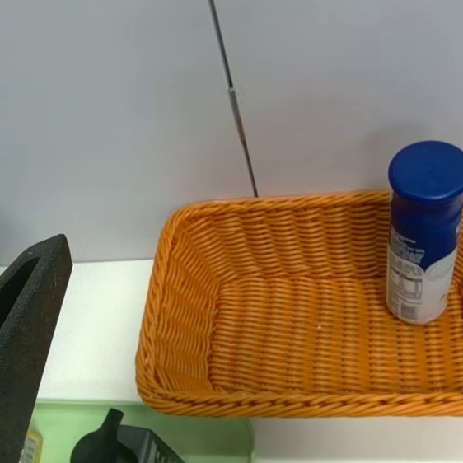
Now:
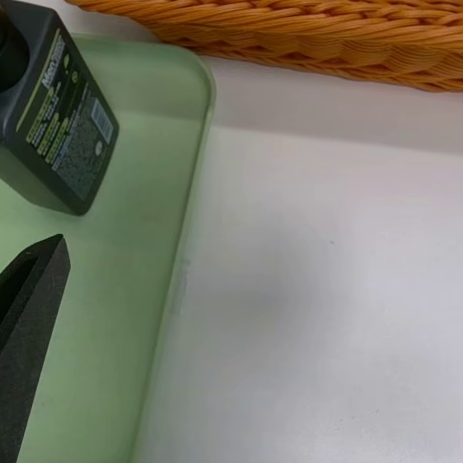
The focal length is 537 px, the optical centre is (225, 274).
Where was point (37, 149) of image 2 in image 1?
out of view
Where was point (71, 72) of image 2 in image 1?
[160, 459]
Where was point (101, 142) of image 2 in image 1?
out of view
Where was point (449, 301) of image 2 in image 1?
out of view
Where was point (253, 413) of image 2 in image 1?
out of view
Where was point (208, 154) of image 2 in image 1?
out of view
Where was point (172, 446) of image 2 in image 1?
out of view
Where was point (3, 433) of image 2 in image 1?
on the gripper
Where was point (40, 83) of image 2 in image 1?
out of view
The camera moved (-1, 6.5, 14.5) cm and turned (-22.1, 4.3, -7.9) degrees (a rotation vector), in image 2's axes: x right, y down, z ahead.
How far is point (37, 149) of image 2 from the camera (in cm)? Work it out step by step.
Match in image 1: out of view, so can't triangulate
Estimated depth ≈ 24.0 cm
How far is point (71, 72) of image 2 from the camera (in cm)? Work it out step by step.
Match in image 1: (160, 459)
Lens distortion: small
Corrected for the turn = (160, 459) rotated by (22.1, -4.3, 7.9) degrees = (113, 234)
Disparity in y = 234 − 72 = 162 px
Pixels from centre = 234 − 274 = -40 px
Depth = (focal length × move down − pixels from centre × move ahead) / disparity = (537 × 6.5 − (-40) × 14.5) / 162 = (3490.5 − (-580)) / 162 = 4070.5 / 162 = 25.1 cm
